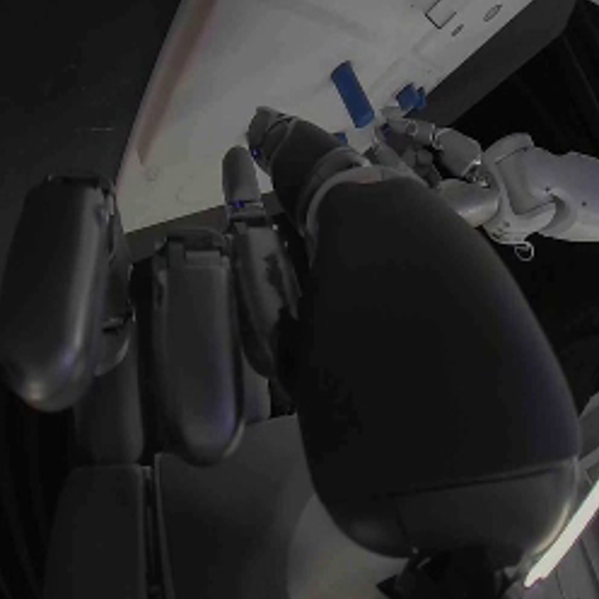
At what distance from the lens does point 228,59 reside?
13.5cm

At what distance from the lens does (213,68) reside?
135 millimetres

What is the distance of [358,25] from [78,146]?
0.599 ft

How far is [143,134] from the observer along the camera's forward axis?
157 mm

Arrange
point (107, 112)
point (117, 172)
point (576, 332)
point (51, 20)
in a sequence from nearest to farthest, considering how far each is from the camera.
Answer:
1. point (51, 20)
2. point (107, 112)
3. point (117, 172)
4. point (576, 332)

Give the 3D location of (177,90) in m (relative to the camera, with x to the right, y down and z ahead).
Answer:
(-0.059, -0.076, 0.132)

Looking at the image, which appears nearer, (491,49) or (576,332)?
(491,49)

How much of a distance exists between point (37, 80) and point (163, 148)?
0.07m

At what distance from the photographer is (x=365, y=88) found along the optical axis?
27.0 cm

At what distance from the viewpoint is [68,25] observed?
9.0 cm

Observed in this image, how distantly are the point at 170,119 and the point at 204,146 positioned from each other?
0.136 ft

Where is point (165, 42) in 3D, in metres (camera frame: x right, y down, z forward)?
(-0.065, -0.093, 0.124)

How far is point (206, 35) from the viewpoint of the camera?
0.371ft

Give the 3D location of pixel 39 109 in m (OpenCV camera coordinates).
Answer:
(-0.125, -0.064, 0.114)

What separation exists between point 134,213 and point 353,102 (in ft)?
0.61

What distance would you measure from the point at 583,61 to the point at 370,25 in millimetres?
1414

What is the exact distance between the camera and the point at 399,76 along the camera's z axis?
279 millimetres

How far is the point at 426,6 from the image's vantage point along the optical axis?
0.531ft

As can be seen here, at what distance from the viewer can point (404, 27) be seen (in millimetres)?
205

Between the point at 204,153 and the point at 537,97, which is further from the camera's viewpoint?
the point at 537,97

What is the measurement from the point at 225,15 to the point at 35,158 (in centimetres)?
12.1

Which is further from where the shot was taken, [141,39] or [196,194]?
[196,194]

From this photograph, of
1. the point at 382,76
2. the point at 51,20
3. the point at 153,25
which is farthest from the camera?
the point at 382,76
